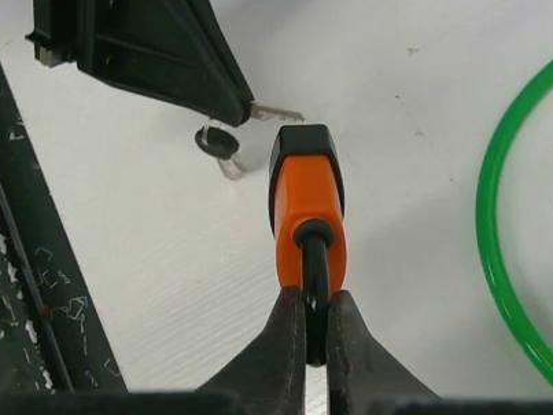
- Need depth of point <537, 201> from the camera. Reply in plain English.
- I'd estimate 304 mm.
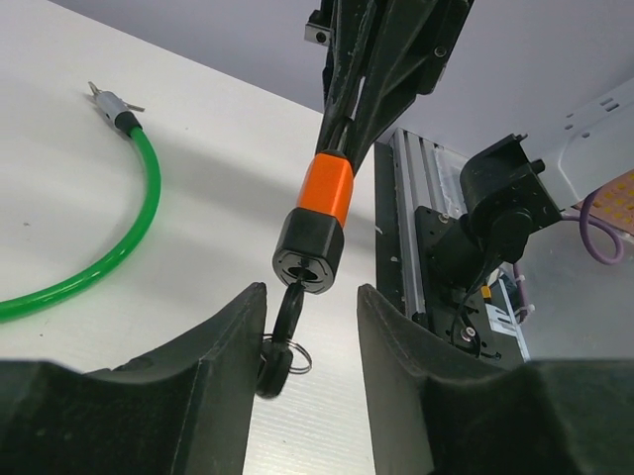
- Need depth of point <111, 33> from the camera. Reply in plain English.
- I'd estimate 518 mm.
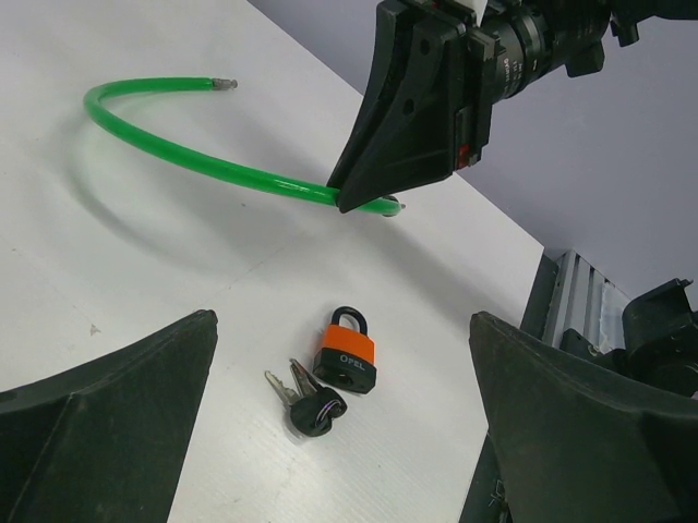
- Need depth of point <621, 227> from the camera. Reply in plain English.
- I'd estimate 633 mm.
